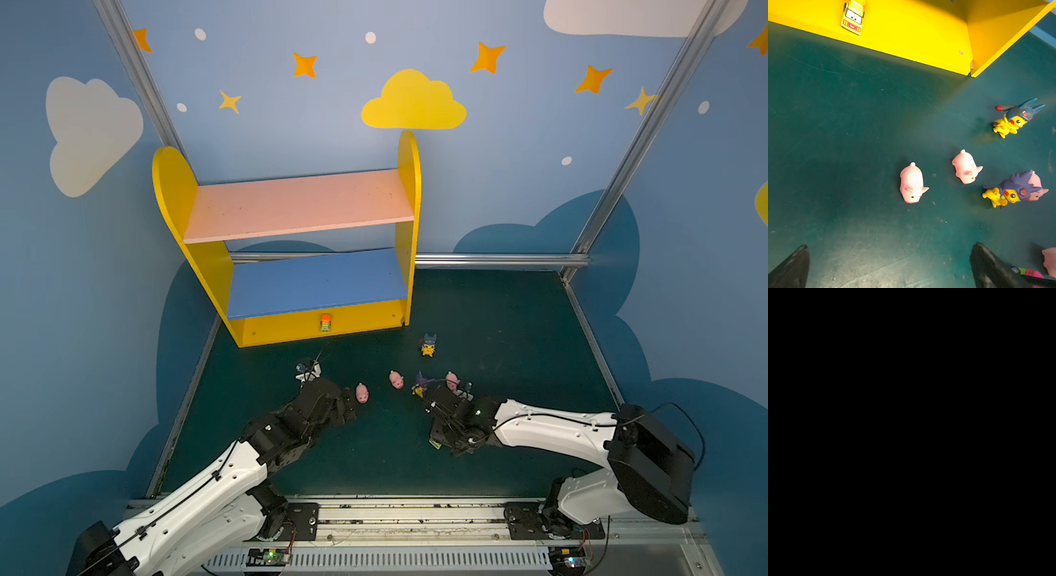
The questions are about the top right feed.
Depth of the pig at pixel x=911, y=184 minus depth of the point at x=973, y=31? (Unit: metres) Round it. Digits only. -0.16
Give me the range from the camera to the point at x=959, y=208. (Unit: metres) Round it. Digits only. 0.25
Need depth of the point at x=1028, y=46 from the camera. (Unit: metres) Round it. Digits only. 0.51
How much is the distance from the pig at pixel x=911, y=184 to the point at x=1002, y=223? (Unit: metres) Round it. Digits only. 0.19
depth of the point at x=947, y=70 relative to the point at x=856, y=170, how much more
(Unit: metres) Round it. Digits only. 0.13
